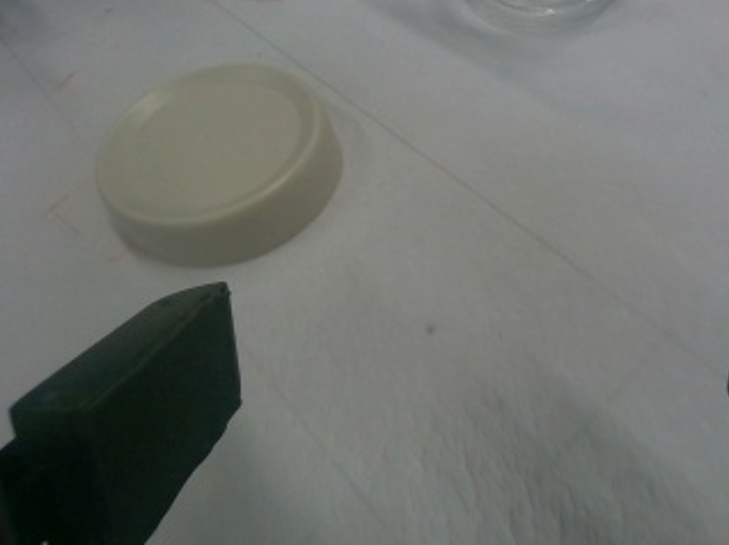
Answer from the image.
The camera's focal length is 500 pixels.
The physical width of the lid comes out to 78 millimeters.
